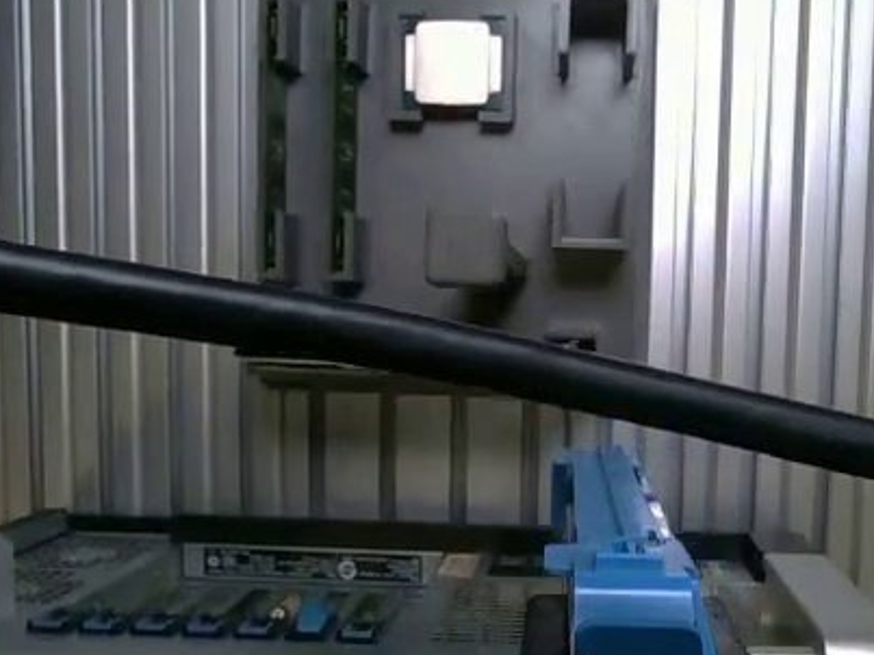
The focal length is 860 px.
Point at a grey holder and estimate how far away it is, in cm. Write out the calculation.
Position in the image: (452, 170)
Edge pixels: (259, 164), (649, 171)
Span in the image = sqrt((649 - 259)^2 + (171 - 164)^2) = 390 px
True span ≈ 20.3 cm
Distance from the camera = focal length * true span / span in the image = 860 * 20.3 / 390 = 44.8 cm
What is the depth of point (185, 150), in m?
0.46
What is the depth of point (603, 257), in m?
0.45
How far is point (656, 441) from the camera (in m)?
0.47
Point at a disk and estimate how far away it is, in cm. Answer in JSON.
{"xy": [632, 604], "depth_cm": 12.0}
